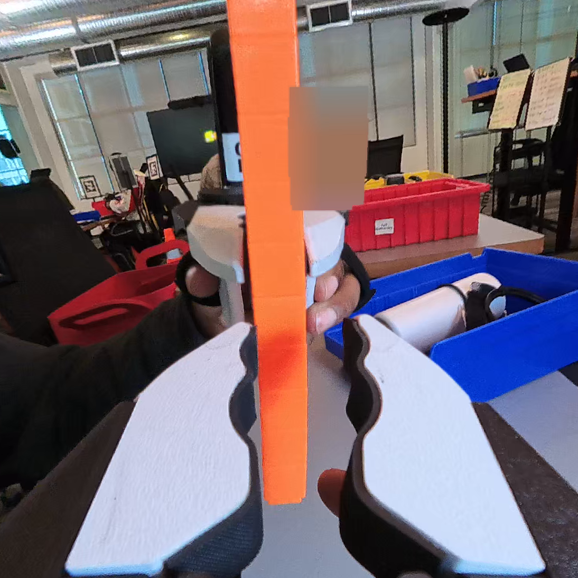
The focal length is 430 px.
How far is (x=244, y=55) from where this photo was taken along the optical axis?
0.413 feet

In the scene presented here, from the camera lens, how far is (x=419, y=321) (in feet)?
1.727

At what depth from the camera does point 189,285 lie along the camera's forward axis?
0.259 meters

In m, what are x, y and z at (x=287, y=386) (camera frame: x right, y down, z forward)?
(-0.001, 0.037, 0.151)

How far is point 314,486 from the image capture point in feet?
1.193

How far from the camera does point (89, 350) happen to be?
42.8cm

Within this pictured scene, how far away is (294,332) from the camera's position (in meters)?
0.145

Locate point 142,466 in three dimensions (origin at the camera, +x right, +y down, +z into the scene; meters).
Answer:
(-0.027, 0.033, 0.075)

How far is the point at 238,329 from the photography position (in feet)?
0.391

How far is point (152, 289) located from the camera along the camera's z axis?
4.249 ft

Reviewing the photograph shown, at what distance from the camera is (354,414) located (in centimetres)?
10.3
